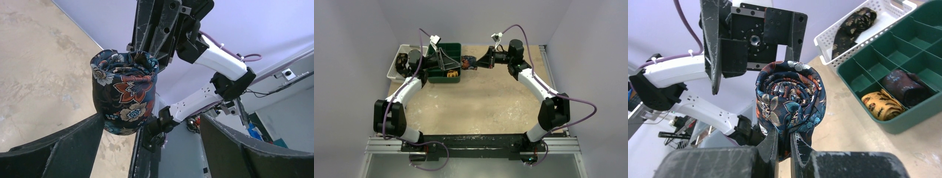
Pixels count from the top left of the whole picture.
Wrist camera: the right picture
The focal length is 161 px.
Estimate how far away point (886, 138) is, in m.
0.373
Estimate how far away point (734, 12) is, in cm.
22.2
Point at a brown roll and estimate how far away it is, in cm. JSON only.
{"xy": [904, 83], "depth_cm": 33.4}
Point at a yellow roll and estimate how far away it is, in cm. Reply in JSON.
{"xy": [883, 105], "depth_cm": 32.8}
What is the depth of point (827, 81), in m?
0.612
